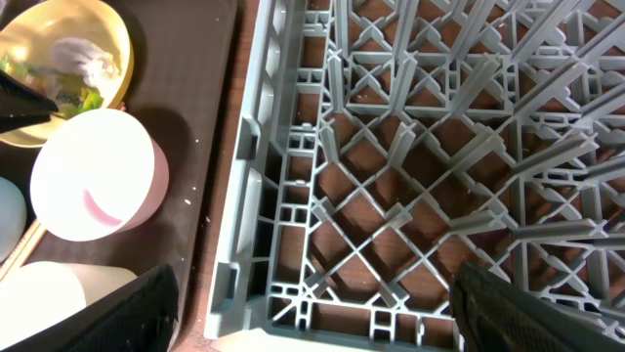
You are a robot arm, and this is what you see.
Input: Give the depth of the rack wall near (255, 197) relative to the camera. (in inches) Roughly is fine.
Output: roughly 9 inches
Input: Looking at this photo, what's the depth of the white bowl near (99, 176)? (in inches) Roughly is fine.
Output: roughly 13 inches
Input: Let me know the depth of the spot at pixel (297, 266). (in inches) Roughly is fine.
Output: roughly 11 inches
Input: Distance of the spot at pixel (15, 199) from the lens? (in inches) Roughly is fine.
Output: roughly 12 inches
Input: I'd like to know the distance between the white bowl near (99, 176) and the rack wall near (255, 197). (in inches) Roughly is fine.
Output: roughly 8 inches
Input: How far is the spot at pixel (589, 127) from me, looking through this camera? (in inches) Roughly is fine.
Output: roughly 11 inches
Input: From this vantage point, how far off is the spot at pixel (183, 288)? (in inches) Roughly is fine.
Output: roughly 11 inches
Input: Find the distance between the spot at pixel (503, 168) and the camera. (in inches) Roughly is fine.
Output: roughly 11 inches
